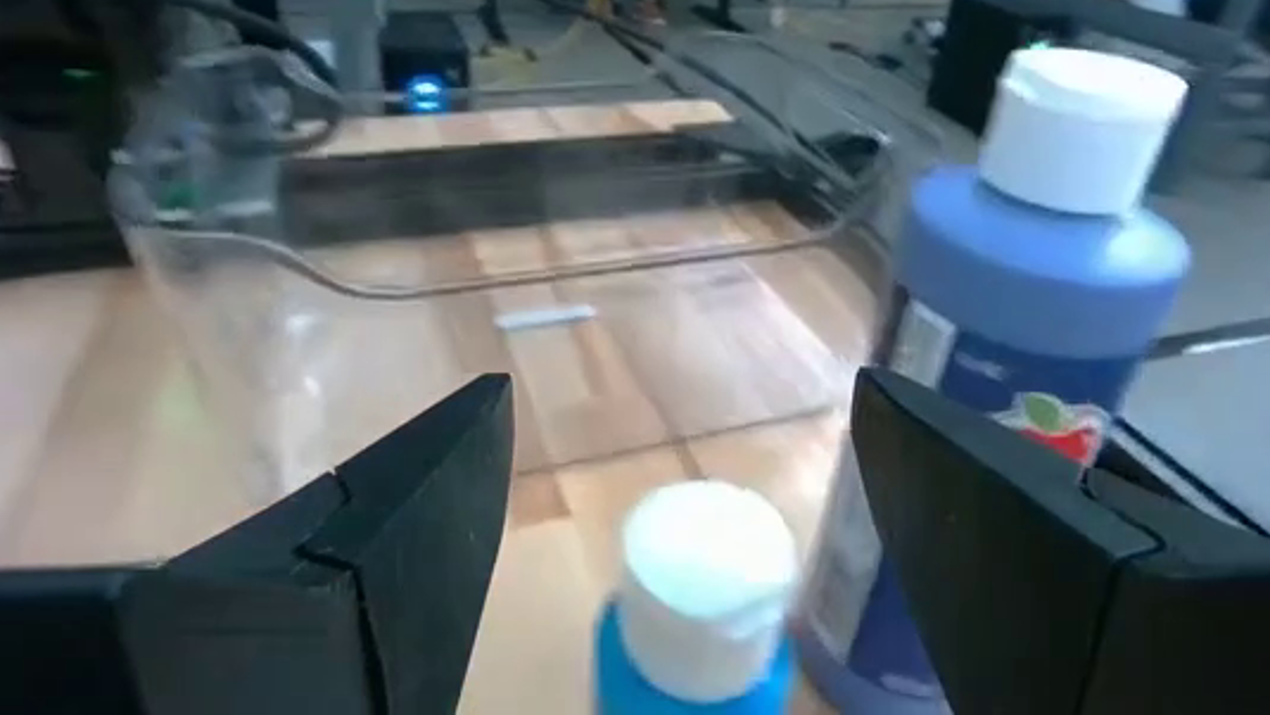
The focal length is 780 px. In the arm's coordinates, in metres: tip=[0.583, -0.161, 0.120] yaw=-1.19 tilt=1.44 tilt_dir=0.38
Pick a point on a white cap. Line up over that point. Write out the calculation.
White cap: at (703, 576)
Going straight down, the gripper lands at: (692, 539)
Offset right in the picture: about 0.001 m
Offset up in the picture: about -0.007 m
Picture right, in the arm's axes = (cos(yaw), sin(yaw)) = (cos(-1.19), sin(-1.19)) = (0.372, -0.928)
Picture up, in the arm's axes = (-sin(yaw), cos(yaw)) = (0.928, 0.372)
Move = offset right * picture right + offset up * picture up = 0.001 * (0.372, -0.928) + (-0.007) * (0.928, 0.372) = (-0.006, -0.004) m
New position = tip + move = (0.583, -0.161) + (-0.006, -0.004) = (0.577, -0.165) m
Length of the move = sqrt((-0.006)^2 + (-0.004)^2) = 0.007 m
Lined up before the move (within 0.02 m)? 0.007 < 0.02, so yes
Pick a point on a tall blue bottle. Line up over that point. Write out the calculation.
Tall blue bottle: at (1036, 312)
Going straight down, the gripper lands at: (692, 539)
Offset right in the picture: about 0.059 m
Offset up in the picture: about 0.025 m
Picture right, in the arm's axes = (cos(yaw), sin(yaw)) = (cos(-1.19), sin(-1.19)) = (0.372, -0.928)
Picture up, in the arm's axes = (-sin(yaw), cos(yaw)) = (0.928, 0.372)
Move = offset right * picture right + offset up * picture up = 0.059 * (0.372, -0.928) + 0.025 * (0.928, 0.372) = (0.045, -0.045) m
New position = tip + move = (0.583, -0.161) + (0.045, -0.045) = (0.628, -0.206) m
Length of the move = sqrt(0.045^2 + (-0.045)^2) = 0.064 m
Lined up before the move (within 0.02 m)? 0.064 >= 0.02, so no
